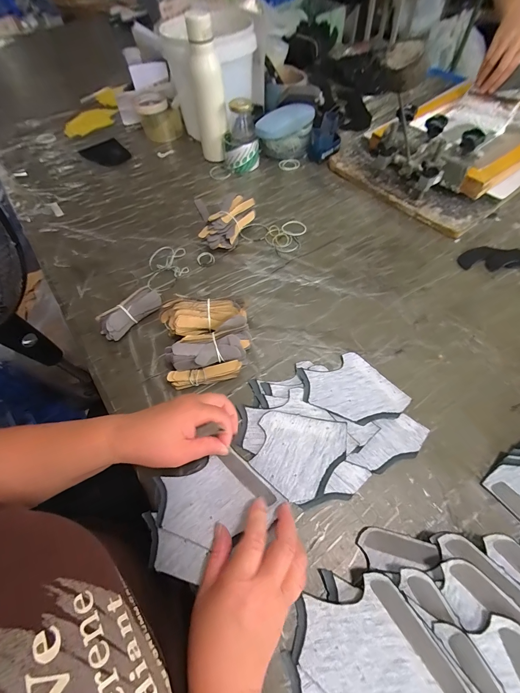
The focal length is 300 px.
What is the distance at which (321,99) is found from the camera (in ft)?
2.19

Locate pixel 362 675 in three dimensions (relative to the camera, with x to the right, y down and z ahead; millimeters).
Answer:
(86, 277, 248)

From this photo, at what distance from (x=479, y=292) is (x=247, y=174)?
55.0 centimetres

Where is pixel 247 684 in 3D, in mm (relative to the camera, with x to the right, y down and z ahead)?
(-10, 266, 232)

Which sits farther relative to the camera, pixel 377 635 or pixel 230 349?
pixel 230 349

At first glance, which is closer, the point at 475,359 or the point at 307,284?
the point at 475,359

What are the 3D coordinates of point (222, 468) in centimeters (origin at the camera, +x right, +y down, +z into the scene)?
(-4.3, 14.0, 33.8)

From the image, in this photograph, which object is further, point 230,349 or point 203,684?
point 230,349

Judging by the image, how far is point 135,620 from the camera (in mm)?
228

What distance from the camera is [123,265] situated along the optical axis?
1.778 ft

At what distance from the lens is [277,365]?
42.9 cm

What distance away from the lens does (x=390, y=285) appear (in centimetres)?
50.0

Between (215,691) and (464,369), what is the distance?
435mm

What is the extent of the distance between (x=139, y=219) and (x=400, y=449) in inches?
24.82

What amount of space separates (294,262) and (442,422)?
343 mm

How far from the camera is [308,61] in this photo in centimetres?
103.0

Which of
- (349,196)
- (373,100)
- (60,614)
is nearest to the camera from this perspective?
(60,614)

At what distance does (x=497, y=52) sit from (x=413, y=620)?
98.6 cm

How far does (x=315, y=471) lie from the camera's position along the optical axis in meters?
0.34

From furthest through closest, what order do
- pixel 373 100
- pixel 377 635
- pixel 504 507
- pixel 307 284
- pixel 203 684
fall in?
pixel 373 100 > pixel 307 284 > pixel 504 507 > pixel 377 635 > pixel 203 684

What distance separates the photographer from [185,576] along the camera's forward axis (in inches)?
11.62

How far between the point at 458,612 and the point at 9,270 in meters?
0.69

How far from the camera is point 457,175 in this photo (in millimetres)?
561
